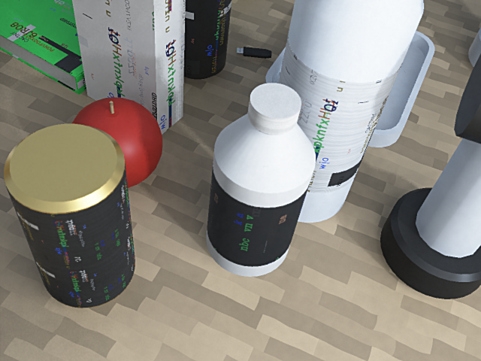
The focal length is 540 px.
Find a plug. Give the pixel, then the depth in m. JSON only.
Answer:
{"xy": [255, 52], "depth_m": 0.567}

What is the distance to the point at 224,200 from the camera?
0.349m

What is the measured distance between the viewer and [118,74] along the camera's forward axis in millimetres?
457

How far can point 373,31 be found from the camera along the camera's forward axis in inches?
11.74

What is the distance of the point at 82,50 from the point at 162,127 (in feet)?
0.312

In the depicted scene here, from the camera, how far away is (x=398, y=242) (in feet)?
1.313

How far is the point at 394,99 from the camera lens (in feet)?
1.790

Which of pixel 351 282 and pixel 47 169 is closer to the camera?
pixel 47 169

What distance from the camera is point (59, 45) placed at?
51.9cm

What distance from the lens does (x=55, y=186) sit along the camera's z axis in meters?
0.291

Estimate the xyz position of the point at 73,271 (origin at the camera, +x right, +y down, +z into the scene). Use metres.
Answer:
(-0.103, 0.056, 0.333)

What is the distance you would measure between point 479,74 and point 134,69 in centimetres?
26.0

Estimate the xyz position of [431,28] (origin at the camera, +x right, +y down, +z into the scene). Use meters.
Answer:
(0.227, -0.180, 0.638)

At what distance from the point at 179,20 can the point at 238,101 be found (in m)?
0.127

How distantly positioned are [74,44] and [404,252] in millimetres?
360

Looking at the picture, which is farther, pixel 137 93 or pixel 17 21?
pixel 17 21

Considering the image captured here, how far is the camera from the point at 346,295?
1.324ft

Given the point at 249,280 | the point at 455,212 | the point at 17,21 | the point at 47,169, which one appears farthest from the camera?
the point at 17,21
